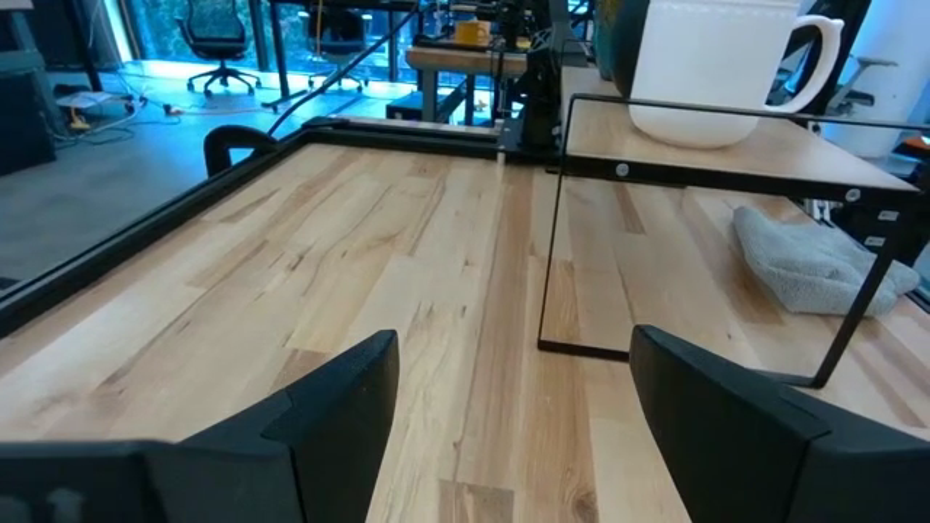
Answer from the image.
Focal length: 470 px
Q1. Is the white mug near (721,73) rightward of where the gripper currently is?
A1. yep

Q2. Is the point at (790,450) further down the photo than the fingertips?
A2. yep

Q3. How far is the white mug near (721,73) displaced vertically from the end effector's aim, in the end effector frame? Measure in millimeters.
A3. up by 69 millimetres

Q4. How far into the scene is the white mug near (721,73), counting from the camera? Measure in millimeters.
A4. 285 millimetres

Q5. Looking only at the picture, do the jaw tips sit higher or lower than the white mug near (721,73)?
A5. lower

